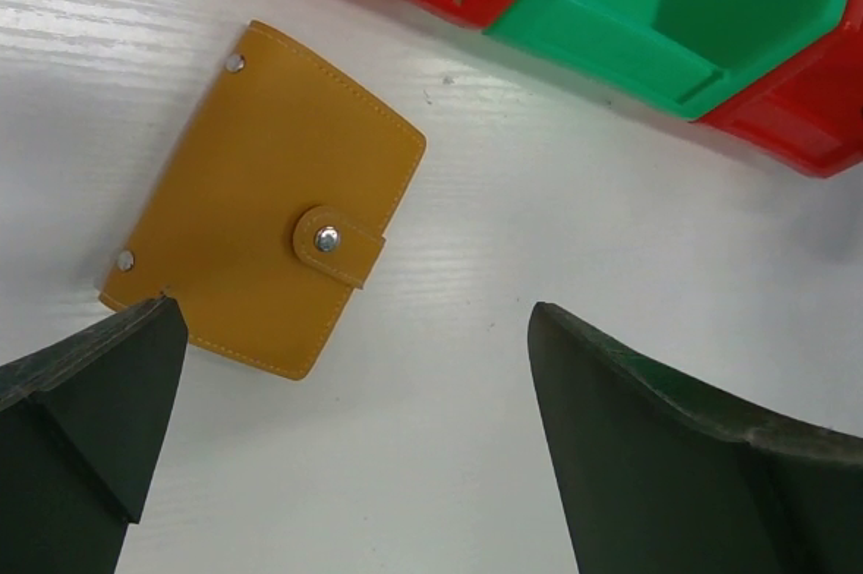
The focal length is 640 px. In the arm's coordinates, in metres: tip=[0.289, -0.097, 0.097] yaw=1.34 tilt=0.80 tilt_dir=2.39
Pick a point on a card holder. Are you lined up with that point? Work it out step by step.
Card holder: pixel (268, 220)
Where the gripper would land if lowered vertically: (260, 248)
Offset right in the picture: about 0.004 m
Offset up in the picture: about 0.009 m
Picture right, in the arm's axes = (cos(yaw), sin(yaw)) = (cos(1.34), sin(1.34)) = (0.229, 0.973)
Picture up, in the arm's axes = (-sin(yaw), cos(yaw)) = (-0.973, 0.229)
Move = offset right * picture right + offset up * picture up = 0.004 * (0.229, 0.973) + 0.009 * (-0.973, 0.229) = (-0.008, 0.006) m
Target = tip + move = (0.289, -0.097) + (-0.008, 0.006) = (0.281, -0.091) m
Distance to move = sqrt((-0.008)^2 + 0.006^2) = 0.010 m
Lined up (within 0.02 m)? 0.010 < 0.02, so yes
